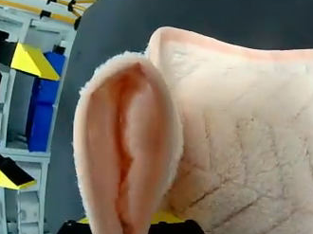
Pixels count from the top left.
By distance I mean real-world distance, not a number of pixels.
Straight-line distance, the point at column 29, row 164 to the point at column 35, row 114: 0.513 m.
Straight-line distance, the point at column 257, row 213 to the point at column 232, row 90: 0.088 m.
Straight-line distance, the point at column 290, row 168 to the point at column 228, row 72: 0.083 m.
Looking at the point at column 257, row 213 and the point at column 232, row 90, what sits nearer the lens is the point at column 257, row 213.
